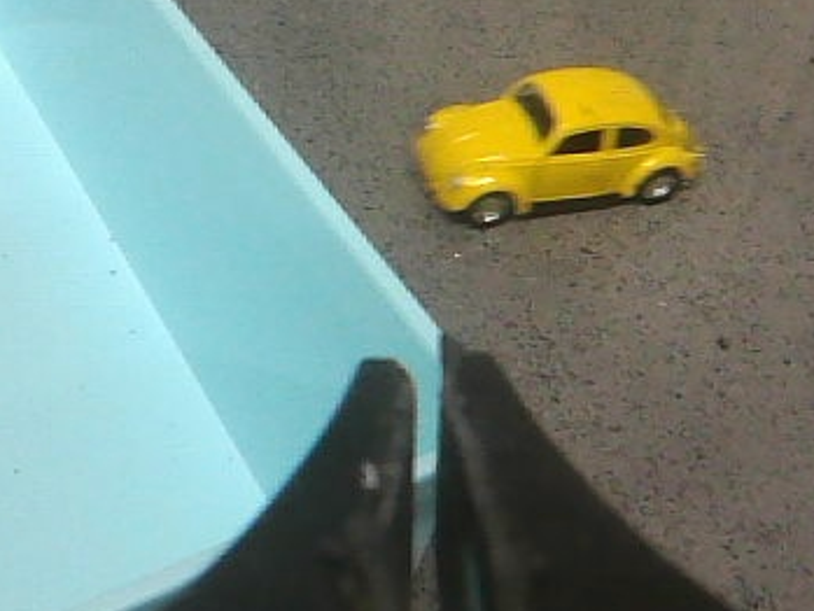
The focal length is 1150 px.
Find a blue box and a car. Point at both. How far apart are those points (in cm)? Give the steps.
Blue box: pixel (29, 308), depth ~ 33.3 cm
Car: pixel (572, 131), depth ~ 39.5 cm
Difference across the image ~ 17.3 cm
Depth difference = 39.5 - 33.3 = 6.2 cm
Total distance = sqrt(difference across the image**2 + depth difference**2) = sqrt(17.3**2 + 6.2**2) = 18.4 cm
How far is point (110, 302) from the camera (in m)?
0.339
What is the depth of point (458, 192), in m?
0.395
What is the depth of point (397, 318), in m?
0.220
